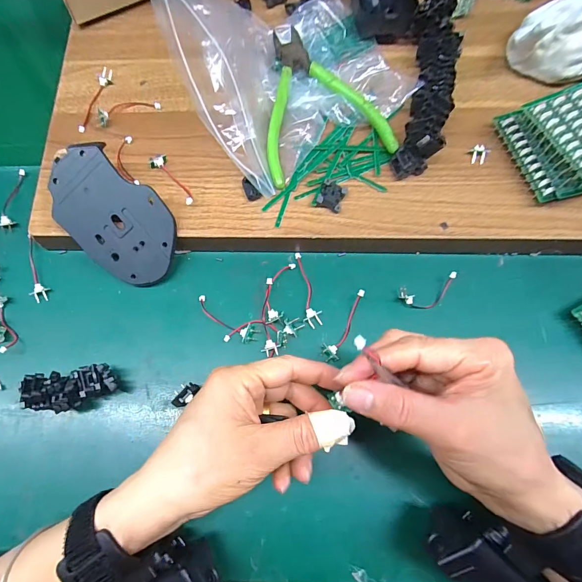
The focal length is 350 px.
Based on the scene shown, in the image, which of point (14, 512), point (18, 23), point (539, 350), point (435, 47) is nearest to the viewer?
point (14, 512)

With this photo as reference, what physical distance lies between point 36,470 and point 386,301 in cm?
30.9

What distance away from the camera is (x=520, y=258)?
0.33 m

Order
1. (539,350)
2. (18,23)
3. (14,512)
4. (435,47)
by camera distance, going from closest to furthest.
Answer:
1. (14,512)
2. (539,350)
3. (435,47)
4. (18,23)

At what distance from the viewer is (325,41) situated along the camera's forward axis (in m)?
0.35

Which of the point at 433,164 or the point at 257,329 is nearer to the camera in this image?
the point at 257,329

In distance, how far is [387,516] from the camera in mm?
246

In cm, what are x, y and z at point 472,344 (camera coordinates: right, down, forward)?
(9.2, 3.0, 19.4)

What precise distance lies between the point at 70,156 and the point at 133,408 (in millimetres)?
197

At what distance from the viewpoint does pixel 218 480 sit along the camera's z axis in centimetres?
16.1

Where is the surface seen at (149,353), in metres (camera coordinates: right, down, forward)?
(-0.117, 0.051, 0.269)

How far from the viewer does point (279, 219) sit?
29.2cm

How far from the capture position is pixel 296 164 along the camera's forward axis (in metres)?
0.31

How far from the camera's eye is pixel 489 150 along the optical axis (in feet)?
1.08

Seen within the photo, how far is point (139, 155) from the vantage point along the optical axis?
0.30 m

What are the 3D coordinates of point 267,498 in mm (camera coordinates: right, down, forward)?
(-18, 154, 241)

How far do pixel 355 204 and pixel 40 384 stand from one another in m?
0.28

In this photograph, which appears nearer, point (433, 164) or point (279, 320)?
point (279, 320)

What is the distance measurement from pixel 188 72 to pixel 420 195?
0.21m

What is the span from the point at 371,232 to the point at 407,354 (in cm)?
13.3

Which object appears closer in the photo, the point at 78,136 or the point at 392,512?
the point at 392,512

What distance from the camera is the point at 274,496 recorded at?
0.24 meters

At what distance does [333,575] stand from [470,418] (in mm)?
157
